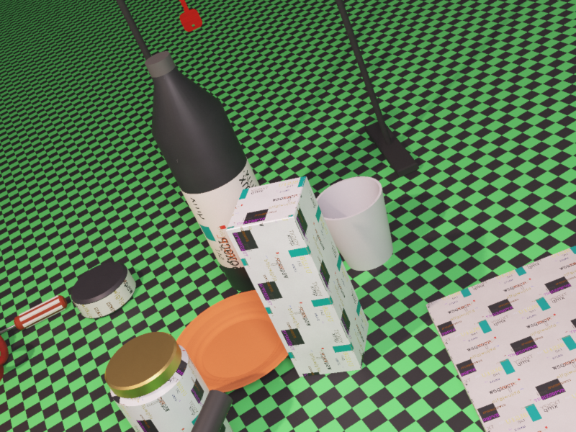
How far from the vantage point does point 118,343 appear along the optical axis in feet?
3.484

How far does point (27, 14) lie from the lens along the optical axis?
279.3cm

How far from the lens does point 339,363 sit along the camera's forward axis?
34.07 inches

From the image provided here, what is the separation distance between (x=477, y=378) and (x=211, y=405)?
0.258m

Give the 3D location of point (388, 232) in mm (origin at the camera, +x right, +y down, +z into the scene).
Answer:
(119, 19, 988)

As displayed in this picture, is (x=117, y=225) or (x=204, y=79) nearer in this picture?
(x=117, y=225)

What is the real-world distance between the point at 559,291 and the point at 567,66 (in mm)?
500

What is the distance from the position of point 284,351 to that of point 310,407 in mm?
83

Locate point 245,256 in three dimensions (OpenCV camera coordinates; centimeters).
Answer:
(-4.1, 3.9, 80.1)

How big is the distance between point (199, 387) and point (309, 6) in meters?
1.221

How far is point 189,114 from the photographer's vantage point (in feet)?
3.035

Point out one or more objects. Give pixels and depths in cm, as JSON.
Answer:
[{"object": "can", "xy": [103, 290], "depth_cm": 111.1}, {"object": "bottle", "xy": [201, 158], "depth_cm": 94.3}]

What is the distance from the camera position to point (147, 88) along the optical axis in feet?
5.867

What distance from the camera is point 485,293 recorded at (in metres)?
0.871

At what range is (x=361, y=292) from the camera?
968 mm

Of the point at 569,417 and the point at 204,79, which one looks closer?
the point at 569,417

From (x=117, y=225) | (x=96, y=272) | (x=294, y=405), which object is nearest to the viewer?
(x=294, y=405)

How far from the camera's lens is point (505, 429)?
724 mm
